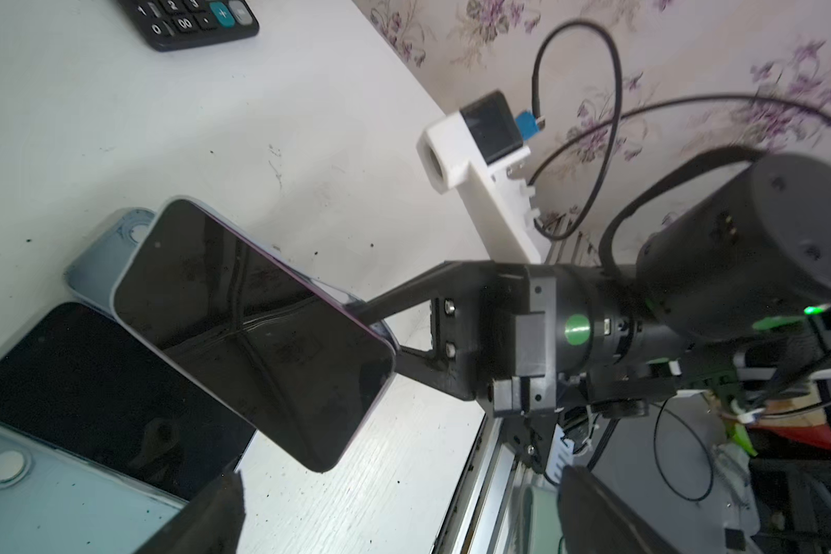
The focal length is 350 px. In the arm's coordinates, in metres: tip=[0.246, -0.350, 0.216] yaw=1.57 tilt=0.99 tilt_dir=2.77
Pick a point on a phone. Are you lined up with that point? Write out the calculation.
Phone: pixel (254, 333)
Where the gripper would land if it went straight down: (265, 473)
Gap right in the image ≈ -0.035 m
Gap up in the image ≈ 0.059 m
Image right, in the arm's axes = (cos(yaw), sin(yaw)) = (cos(1.57), sin(1.57)) = (0.001, 1.000)
Image up, in the arm's axes = (-sin(yaw), cos(yaw)) = (-1.000, 0.001)
Move = gap right · image right + gap up · image up = -0.035 · (0.001, 1.000) + 0.059 · (-1.000, 0.001) = (-0.059, -0.035) m
Target = tip + move = (0.246, -0.350) + (-0.059, -0.035) = (0.187, -0.385) m
Distance to move = √((-0.059)² + (-0.035)²) = 0.069 m
Lined up (within 0.02 m)? 0.069 ≥ 0.02, so no
